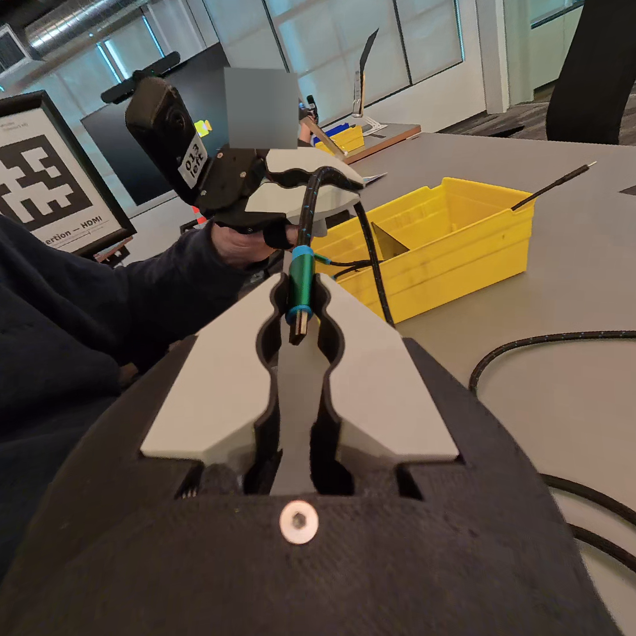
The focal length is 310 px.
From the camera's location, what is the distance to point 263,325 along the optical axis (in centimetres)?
9.8

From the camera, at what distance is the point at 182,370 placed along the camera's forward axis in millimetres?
80

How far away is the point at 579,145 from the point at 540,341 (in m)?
0.692

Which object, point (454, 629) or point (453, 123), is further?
point (453, 123)

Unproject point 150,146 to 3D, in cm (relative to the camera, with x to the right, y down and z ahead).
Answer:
(-12.5, -12.7, 21.9)

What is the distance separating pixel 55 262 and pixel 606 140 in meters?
1.299

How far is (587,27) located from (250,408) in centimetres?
157.1

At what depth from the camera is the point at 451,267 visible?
409 millimetres

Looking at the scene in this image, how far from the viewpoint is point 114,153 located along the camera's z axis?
318.4 centimetres

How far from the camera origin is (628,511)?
211mm

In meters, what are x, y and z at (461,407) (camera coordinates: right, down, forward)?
(0.033, 0.021, 0.077)

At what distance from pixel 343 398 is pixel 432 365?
2.8 cm

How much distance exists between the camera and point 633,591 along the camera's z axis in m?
0.191

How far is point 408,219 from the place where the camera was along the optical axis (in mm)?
569

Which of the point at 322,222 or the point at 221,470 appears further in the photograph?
the point at 322,222

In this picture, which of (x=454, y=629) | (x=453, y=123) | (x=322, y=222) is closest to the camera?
(x=454, y=629)

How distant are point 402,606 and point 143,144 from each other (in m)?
0.278

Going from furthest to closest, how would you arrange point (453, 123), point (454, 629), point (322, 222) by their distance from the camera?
point (453, 123)
point (322, 222)
point (454, 629)

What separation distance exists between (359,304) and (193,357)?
2.25 inches

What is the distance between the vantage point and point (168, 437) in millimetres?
65

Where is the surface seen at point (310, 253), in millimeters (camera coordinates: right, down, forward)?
(-4, -28, 135)

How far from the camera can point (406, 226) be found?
22.61 inches
